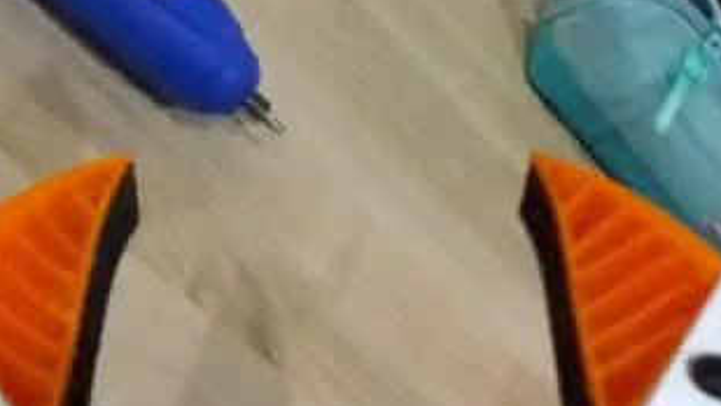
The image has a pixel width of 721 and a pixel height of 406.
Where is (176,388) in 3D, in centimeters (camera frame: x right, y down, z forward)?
(-5.1, 5.1, 23.5)

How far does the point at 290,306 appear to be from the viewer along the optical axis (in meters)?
0.262

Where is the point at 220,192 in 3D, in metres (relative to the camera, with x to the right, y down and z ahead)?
(-0.038, -0.003, 0.229)

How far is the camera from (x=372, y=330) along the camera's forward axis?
0.298 metres

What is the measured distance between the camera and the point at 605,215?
16.6 cm

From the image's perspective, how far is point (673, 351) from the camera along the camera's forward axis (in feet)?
0.439

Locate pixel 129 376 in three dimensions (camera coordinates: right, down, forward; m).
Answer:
(-0.060, 0.045, 0.221)

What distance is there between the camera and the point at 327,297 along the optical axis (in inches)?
10.80

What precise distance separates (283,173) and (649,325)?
5.03 inches

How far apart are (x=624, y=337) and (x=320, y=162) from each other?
5.25 inches

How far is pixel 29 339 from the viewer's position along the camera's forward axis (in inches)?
5.01

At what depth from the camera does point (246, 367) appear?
0.834 feet

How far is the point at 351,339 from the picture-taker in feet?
0.952

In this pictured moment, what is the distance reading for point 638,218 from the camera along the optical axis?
0.543ft
